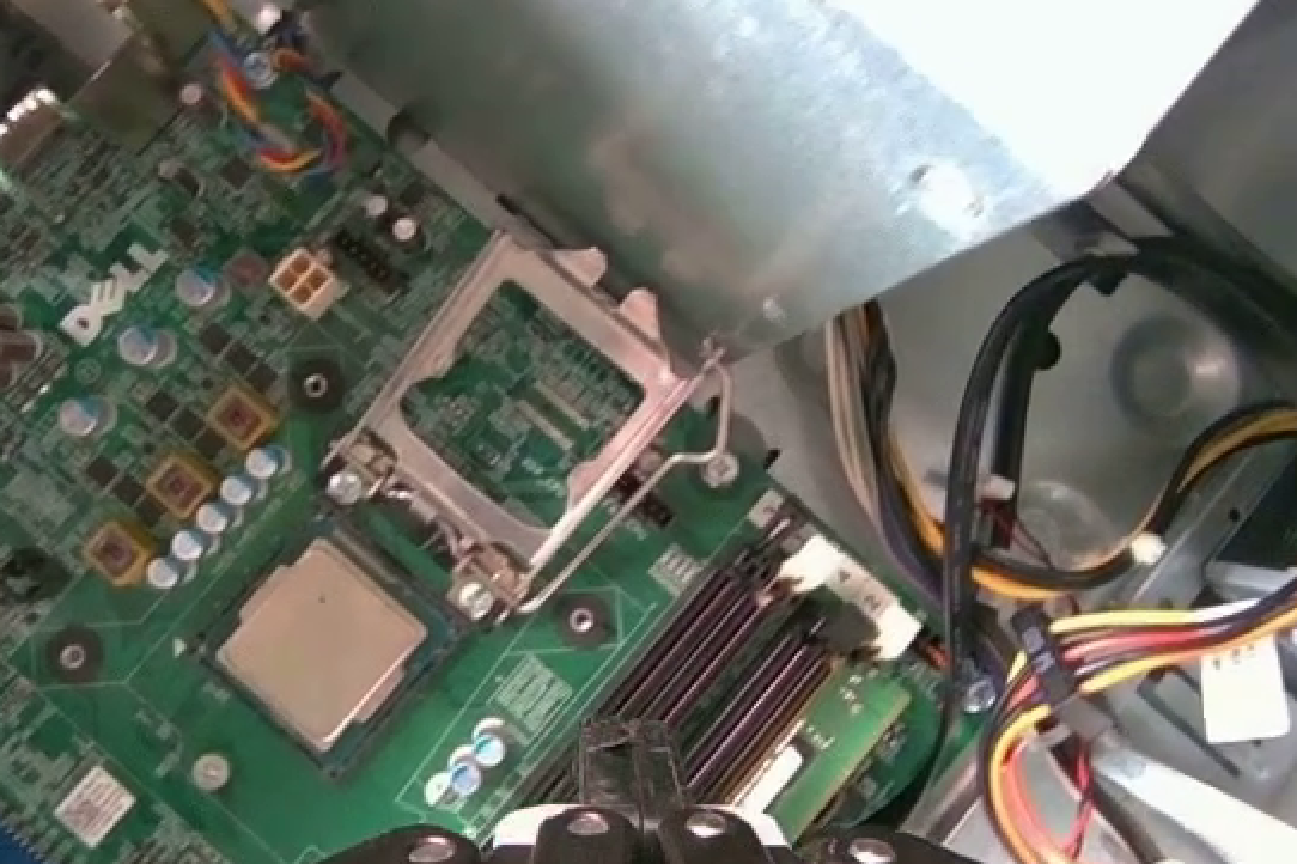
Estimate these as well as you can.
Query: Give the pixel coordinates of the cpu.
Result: <321, 642>
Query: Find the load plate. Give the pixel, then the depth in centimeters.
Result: <503, 400>, 20.6cm
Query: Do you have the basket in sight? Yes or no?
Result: no
